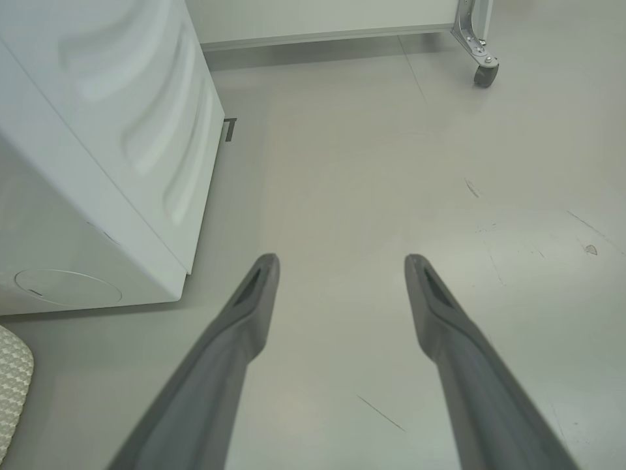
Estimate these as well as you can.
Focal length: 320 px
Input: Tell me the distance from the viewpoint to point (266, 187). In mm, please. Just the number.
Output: 635
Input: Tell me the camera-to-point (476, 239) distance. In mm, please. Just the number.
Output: 503
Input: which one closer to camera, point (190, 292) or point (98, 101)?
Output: point (98, 101)
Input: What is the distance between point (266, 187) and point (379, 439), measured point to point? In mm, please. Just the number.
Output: 468
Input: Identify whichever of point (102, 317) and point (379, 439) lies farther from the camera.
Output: point (102, 317)
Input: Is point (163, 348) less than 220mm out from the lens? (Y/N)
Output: N.
